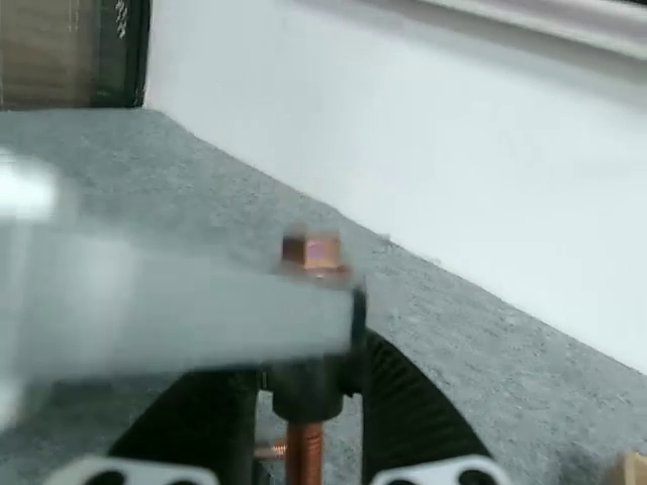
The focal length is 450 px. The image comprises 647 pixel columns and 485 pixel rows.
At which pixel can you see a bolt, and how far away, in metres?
(315,254), 0.118 metres

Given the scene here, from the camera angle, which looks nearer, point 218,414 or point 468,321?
point 218,414

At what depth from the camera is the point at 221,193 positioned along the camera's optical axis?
0.506m

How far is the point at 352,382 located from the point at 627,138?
0.365 m

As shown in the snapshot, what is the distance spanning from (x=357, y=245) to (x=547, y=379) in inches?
8.45

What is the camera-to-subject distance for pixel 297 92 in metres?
0.534

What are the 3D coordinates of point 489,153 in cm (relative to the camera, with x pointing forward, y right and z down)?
(43.3, 14.7, -8.5)

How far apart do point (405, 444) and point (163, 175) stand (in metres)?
0.484

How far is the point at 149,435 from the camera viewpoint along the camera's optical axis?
79 millimetres

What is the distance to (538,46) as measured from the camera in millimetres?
389

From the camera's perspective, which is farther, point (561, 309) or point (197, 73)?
point (197, 73)

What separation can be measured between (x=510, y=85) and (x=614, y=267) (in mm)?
184

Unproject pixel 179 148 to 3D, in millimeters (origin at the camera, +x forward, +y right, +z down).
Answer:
(591, -201, -123)

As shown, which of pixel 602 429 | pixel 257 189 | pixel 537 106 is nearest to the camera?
pixel 602 429

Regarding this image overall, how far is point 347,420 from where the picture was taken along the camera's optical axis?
0.899 feet

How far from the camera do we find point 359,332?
4.63 inches

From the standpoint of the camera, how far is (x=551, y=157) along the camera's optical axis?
0.405 meters

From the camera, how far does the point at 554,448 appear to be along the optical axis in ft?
0.975
